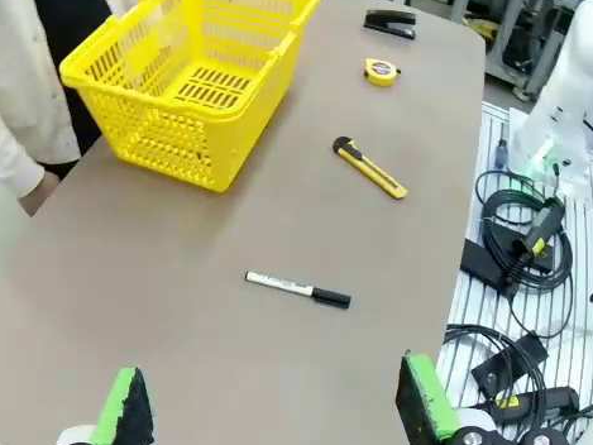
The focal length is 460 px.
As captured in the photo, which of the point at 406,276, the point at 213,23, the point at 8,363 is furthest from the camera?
the point at 213,23

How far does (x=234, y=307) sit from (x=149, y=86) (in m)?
0.395

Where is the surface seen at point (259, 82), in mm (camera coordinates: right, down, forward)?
(-41, -164, 521)

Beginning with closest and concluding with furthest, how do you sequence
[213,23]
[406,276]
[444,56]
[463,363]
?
[406,276], [463,363], [213,23], [444,56]

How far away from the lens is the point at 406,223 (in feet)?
2.168

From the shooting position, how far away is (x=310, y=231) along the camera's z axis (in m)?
0.633

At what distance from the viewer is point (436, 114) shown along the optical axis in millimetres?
812

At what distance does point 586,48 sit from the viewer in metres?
0.687

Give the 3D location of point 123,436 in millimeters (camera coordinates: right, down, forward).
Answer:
(-44, 56, 103)

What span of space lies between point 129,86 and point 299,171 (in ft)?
0.963

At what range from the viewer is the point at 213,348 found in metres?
0.523

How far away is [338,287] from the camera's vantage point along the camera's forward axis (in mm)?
588

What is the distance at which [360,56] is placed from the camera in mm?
893

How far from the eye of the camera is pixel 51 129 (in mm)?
712

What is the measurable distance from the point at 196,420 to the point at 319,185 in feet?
1.238

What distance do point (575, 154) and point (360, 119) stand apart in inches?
21.01

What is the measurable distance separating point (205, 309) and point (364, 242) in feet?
0.778

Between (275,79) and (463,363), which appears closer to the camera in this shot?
(275,79)

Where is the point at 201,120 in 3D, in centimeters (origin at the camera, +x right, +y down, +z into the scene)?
(-10.2, -11.1, 48.2)

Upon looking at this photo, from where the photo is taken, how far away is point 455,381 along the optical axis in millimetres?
671

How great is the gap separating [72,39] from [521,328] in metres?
0.918

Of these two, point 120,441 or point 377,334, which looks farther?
point 377,334
